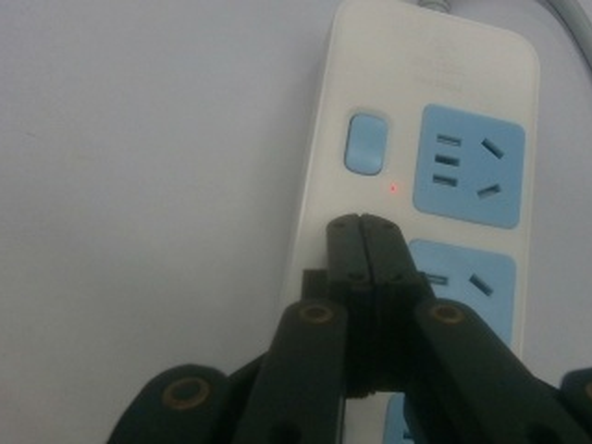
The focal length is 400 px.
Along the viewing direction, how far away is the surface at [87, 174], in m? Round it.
0.14 metres or so.
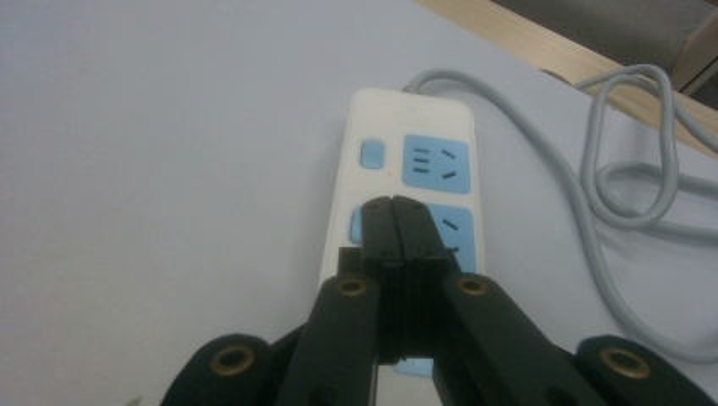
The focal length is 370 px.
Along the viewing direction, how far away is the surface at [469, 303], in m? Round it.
0.07 metres or so.
